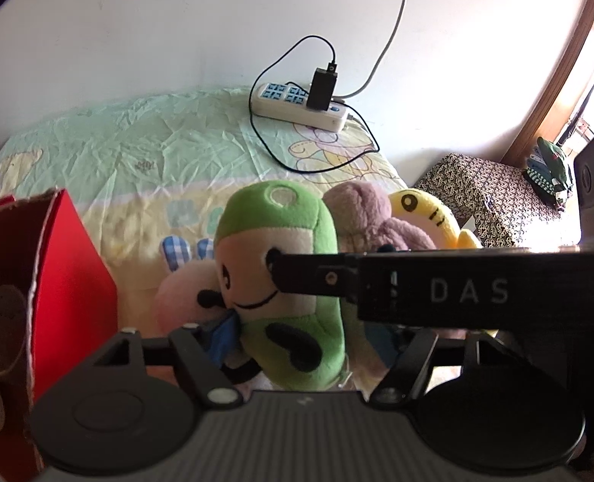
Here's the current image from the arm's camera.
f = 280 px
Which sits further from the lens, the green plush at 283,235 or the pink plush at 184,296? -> The pink plush
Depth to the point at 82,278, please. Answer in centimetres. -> 15.6 cm
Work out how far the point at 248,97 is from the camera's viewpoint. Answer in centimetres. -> 49.7 cm
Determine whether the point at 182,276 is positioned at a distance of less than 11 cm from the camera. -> Nope
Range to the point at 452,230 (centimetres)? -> 22.2 cm
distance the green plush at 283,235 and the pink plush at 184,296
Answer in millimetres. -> 86 mm
